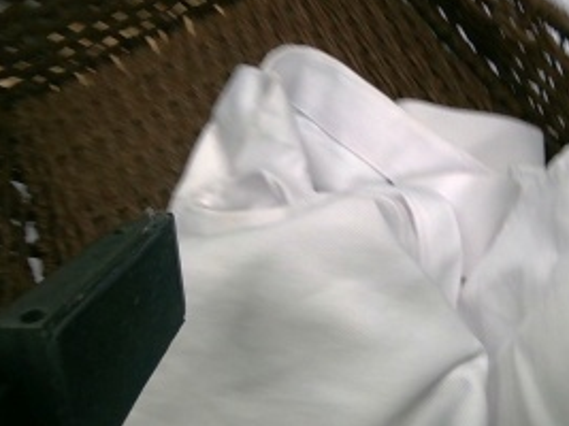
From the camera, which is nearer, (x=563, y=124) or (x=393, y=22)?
(x=563, y=124)

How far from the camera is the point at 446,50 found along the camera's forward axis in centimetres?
25.4

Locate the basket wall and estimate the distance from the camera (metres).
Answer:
(107, 86), 0.289 metres

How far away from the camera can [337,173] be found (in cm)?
21.6

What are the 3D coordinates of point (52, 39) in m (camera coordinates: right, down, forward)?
(-0.129, -0.098, 0.277)

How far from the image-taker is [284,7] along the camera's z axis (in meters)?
0.291

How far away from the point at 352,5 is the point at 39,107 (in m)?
0.197

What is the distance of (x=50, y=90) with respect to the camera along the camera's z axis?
29.6 cm

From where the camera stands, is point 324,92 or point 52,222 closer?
point 324,92

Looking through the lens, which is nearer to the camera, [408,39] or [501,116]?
[501,116]

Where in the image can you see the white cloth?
(374, 214)

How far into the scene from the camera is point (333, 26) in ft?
0.908

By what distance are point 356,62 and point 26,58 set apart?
187 millimetres

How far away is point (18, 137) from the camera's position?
0.927ft

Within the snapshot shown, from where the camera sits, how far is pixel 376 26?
0.887 ft

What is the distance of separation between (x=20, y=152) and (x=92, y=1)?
93 mm

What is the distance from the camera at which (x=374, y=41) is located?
0.265 meters

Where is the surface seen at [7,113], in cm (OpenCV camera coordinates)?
(-15.7, -5.7, 28.6)
